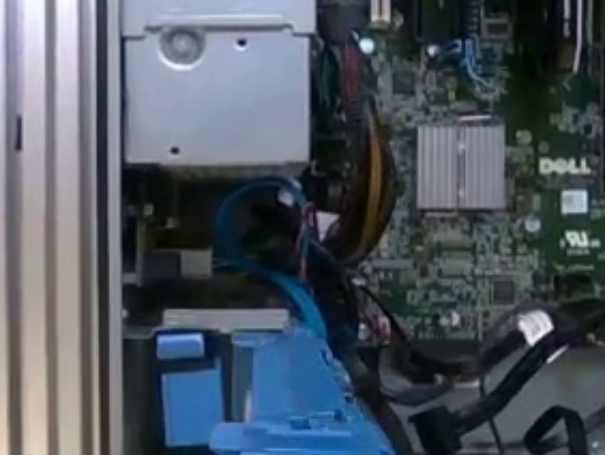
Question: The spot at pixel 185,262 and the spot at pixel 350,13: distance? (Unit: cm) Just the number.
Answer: 16.4

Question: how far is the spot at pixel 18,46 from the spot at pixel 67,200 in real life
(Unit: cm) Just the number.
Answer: 8.7

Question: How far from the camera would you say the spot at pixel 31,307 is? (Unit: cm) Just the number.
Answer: 44.7

